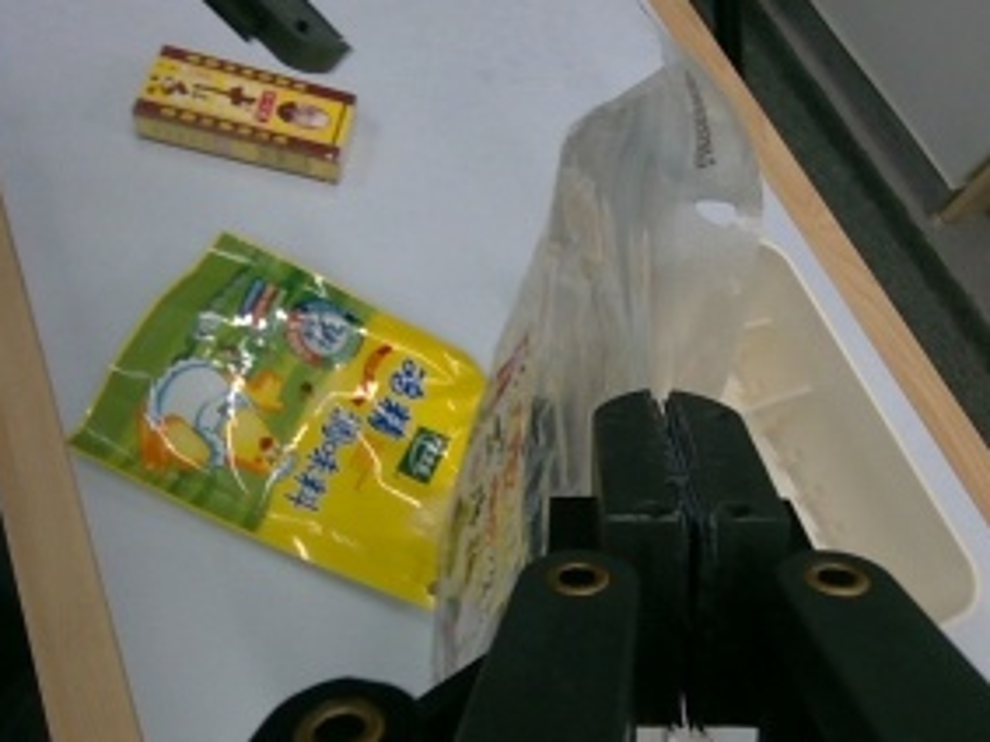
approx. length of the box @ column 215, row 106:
119 mm.
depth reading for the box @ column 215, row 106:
463 mm.
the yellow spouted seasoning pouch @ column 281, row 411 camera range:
401 mm.
